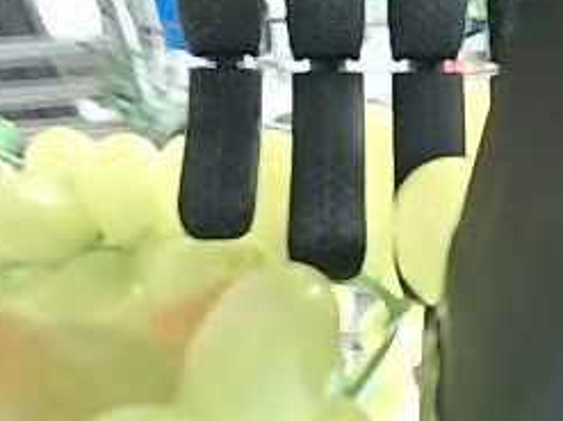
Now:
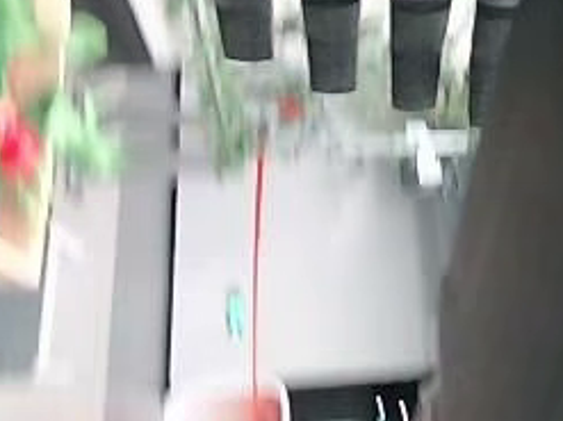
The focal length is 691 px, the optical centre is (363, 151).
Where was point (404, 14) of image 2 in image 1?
on the gripper
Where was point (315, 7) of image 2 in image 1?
on the gripper
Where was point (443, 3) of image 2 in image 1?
on the gripper
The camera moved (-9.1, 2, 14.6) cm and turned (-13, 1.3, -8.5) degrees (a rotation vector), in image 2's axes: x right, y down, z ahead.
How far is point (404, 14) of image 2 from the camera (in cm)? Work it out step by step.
Match in image 1: it moves with the camera, so can't triangulate
Depth by eye ~ 15.1 cm
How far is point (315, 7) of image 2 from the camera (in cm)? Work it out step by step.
Match in image 1: it moves with the camera, so can't triangulate
Depth by eye ~ 15.6 cm
